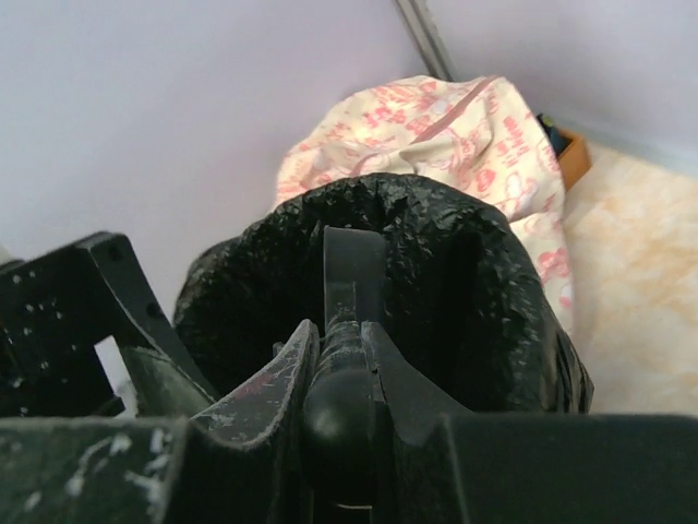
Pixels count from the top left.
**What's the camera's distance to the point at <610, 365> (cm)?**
41.2 cm

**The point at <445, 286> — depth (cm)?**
25.8 cm

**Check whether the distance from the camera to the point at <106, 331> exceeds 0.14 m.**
yes

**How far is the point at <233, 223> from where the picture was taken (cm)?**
75.1 cm

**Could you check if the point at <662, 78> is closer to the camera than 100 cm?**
yes

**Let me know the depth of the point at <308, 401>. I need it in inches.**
3.5 in

